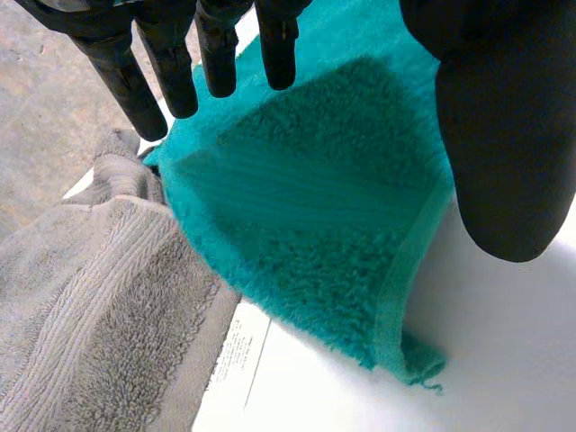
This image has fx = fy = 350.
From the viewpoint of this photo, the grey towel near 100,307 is 190 millimetres away.
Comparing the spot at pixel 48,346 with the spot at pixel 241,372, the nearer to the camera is the spot at pixel 241,372.
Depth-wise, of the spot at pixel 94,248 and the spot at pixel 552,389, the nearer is the spot at pixel 552,389.
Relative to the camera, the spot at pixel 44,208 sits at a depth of 571 millimetres.
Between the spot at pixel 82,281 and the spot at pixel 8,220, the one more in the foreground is the spot at pixel 82,281.
